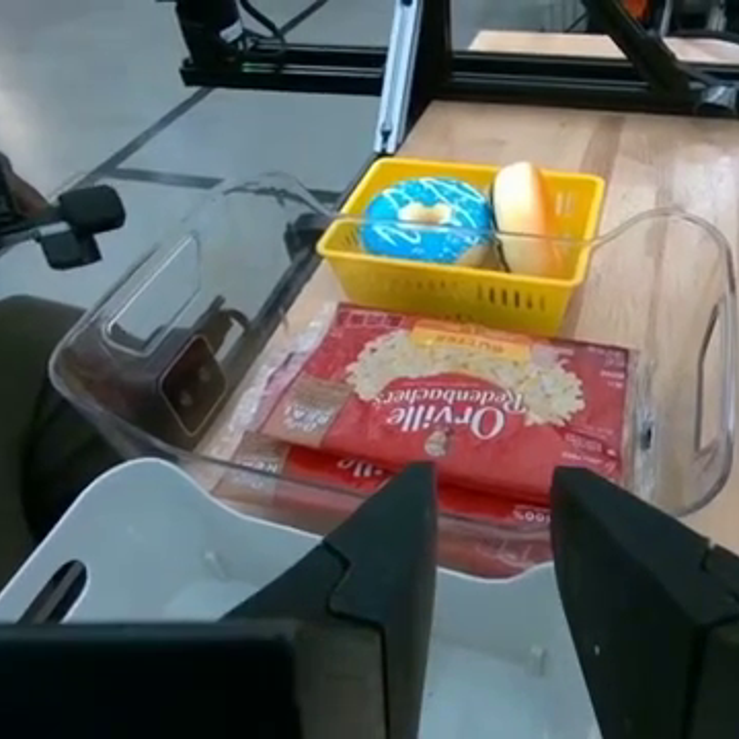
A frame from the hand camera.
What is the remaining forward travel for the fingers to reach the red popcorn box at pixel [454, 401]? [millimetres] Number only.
185

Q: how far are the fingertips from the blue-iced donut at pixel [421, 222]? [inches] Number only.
11.2

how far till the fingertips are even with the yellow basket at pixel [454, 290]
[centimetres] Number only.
26.7

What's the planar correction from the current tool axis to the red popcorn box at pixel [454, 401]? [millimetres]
2 right; 64 down

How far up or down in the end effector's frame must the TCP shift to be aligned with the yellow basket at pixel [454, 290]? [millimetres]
32 down

